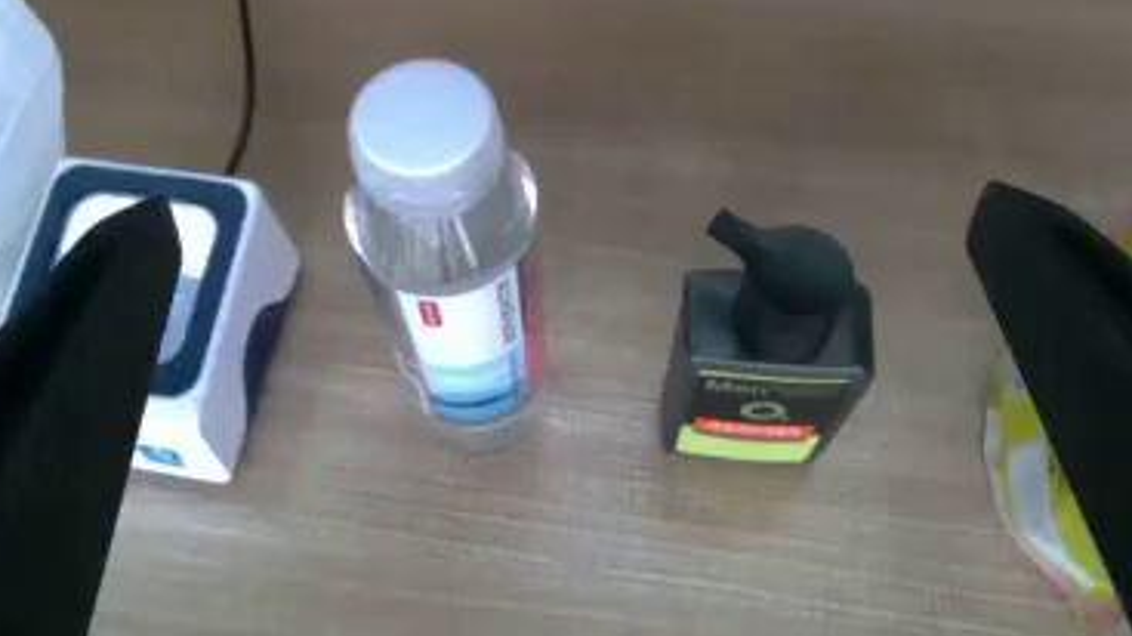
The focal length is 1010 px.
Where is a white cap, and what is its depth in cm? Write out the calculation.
Location: (427, 140)
Edges: (350, 135), (504, 135)
Size in pixels = 504 - 350 = 154 px
True size ≈ 4.1 cm
Depth = focal length * true size / size in pixels = 1010 * 4.1 / 154 = 26.9 cm
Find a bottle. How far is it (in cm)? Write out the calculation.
Location: (442, 199)
Edges: (360, 260), (530, 251)
Size in pixels = sqrt((530 - 360)^2 + (260 - 251)^2) = 170 px
True size ≈ 4.9 cm
Depth = focal length * true size / size in pixels = 1010 * 4.9 / 170 = 29.1 cm
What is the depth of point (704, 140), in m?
0.514
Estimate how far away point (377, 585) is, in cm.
41.4
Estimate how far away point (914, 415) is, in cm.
44.4
